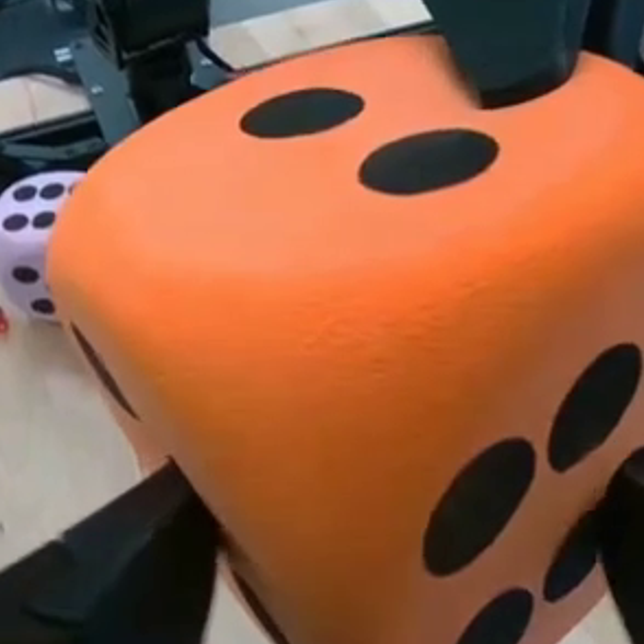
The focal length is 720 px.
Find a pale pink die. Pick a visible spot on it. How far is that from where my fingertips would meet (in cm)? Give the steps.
Where the fingertips would meet: pixel (417, 480), depth ~ 10.9 cm
Pale pink die: pixel (27, 209), depth ~ 47.3 cm
Ahead = object depth - fingertip depth = 47.3 - 10.9 = 36.4 cm
Right of the fingertips ~ -22.4 cm
Down from the fingertips ~ -11.8 cm
Total distance = sqrt(ahead**2 + right**2 + down**2) = sqrt(36.4**2 + (-22.4)**2 + (-11.8)**2) = 44.3 cm
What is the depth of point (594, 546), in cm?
10.5
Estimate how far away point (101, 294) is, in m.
0.079
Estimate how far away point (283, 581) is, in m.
0.078
